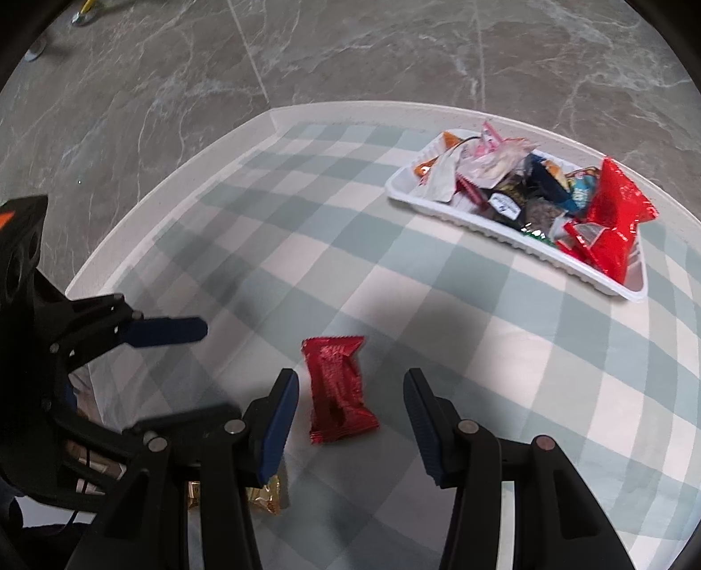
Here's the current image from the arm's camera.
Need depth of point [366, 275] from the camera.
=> Roughly 23.8 cm.
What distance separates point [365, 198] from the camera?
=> Roughly 30.8 cm.
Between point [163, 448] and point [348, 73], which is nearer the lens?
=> Point [163, 448].
